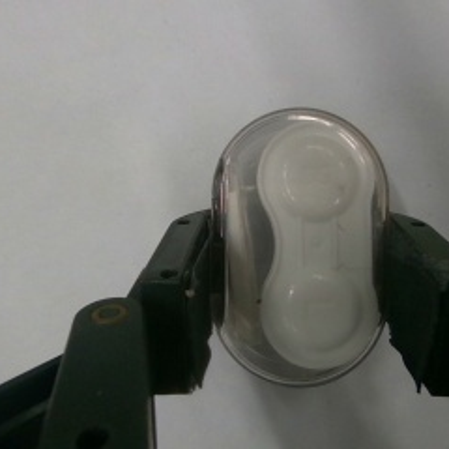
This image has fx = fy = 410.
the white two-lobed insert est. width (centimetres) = 2.0
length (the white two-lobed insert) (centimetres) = 4.9
